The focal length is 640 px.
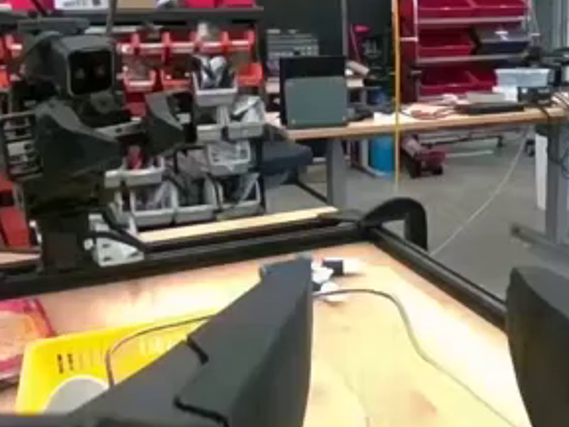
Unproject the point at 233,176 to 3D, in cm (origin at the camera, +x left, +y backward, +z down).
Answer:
(18.3, -238.5, -14.2)

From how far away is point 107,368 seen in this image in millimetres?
463

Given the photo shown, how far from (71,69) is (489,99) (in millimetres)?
2502

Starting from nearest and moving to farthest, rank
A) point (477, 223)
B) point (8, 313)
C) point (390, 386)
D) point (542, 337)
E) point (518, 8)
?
point (542, 337)
point (390, 386)
point (8, 313)
point (477, 223)
point (518, 8)

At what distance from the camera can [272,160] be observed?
2701mm

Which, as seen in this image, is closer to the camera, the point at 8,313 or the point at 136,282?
the point at 8,313

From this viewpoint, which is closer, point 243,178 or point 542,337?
point 542,337

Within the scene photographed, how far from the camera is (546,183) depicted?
3090 mm

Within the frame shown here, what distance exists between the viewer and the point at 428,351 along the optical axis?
0.534 metres

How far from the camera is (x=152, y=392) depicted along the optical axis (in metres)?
0.064

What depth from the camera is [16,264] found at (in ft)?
2.508

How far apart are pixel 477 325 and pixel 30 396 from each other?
0.366m

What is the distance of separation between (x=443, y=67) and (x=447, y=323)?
396.8 centimetres

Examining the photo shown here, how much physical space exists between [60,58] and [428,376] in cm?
42.7

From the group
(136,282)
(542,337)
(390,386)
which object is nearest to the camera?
(542,337)

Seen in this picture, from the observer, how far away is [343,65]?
233.3 cm

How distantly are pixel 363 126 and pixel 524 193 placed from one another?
2076 millimetres

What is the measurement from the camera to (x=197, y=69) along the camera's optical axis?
7.394 ft

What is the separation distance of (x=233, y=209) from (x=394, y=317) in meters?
1.828

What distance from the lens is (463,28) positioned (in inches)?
174.41

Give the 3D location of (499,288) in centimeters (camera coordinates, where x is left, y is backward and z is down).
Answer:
(-92.4, -267.1, 32.0)

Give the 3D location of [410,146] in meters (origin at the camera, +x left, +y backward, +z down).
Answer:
(-0.942, -4.634, -0.498)

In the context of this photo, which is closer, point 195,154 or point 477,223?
point 195,154
